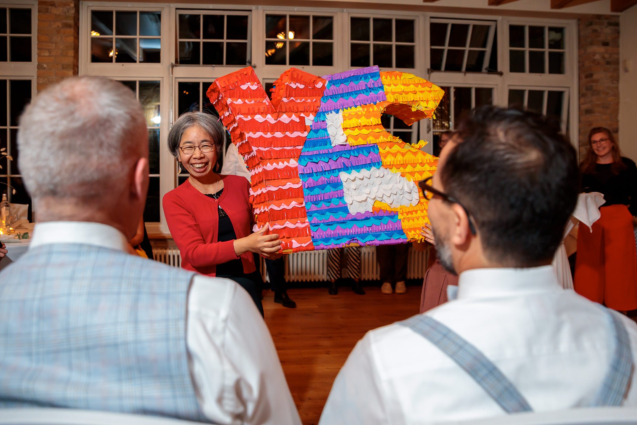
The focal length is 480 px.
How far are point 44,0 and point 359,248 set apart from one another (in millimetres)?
4065

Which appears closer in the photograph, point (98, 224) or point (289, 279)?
point (98, 224)

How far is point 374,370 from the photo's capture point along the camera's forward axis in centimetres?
74

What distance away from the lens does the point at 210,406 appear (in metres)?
0.73

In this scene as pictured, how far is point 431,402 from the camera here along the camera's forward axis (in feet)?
2.32

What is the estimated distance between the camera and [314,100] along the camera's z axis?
1.84 m

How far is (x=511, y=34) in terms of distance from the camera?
5578mm

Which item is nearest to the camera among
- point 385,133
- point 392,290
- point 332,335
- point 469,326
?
point 469,326

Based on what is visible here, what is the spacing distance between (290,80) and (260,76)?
3.54 m

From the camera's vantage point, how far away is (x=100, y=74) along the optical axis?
505cm

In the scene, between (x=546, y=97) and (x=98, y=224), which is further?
(x=546, y=97)

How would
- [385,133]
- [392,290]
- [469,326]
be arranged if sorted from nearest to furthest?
[469,326]
[385,133]
[392,290]

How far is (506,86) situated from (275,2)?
2749 millimetres

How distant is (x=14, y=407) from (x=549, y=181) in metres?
0.89

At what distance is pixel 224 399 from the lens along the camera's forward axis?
0.74 metres

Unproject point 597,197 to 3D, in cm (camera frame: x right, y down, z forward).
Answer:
(191, -11, 329)

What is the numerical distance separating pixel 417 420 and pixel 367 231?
111 cm

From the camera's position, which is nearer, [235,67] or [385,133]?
[385,133]

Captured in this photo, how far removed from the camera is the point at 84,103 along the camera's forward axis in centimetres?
75

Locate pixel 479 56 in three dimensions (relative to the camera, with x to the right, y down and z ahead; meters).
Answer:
(1.86, -1.80, 5.59)

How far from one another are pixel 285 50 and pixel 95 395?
16.4ft

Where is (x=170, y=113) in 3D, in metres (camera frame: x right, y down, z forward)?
(-1.59, -1.06, 5.17)

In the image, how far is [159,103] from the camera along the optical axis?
520 cm
